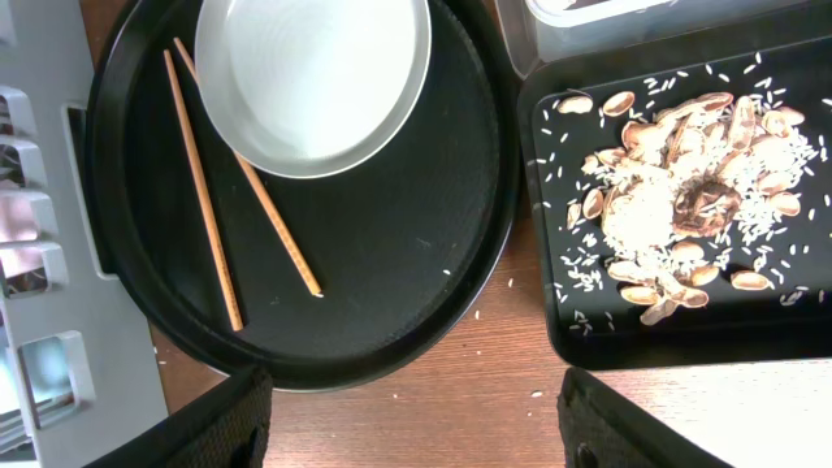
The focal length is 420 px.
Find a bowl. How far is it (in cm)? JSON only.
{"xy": [313, 64], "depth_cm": 32.4}
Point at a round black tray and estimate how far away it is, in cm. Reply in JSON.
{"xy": [399, 221], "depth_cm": 31.6}
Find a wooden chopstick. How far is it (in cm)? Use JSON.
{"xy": [209, 219], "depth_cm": 35.2}
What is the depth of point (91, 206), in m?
0.355
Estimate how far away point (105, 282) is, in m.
0.355
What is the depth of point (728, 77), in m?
0.259
